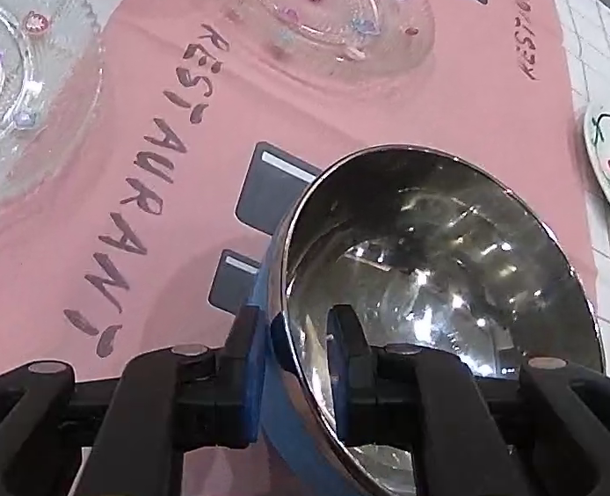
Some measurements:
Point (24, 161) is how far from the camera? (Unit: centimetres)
21.7 centimetres, roughly.
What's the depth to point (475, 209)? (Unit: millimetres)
About 222 millimetres.
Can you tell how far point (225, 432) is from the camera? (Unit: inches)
Depth: 3.9 inches.
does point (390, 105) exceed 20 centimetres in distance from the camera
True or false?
true
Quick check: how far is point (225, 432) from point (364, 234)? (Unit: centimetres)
It's about 12.2 centimetres.
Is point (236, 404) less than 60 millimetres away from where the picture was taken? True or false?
false
